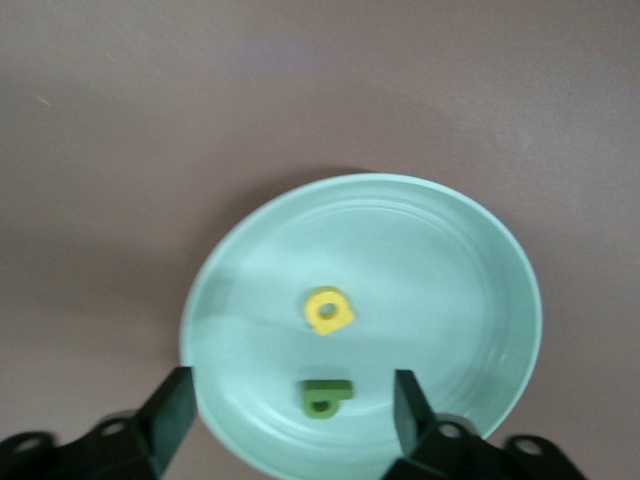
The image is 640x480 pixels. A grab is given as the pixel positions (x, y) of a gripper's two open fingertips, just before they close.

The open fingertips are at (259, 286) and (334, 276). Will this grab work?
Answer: No

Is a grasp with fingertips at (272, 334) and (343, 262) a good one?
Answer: No

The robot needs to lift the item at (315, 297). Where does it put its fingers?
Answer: [[287, 315], [368, 299]]

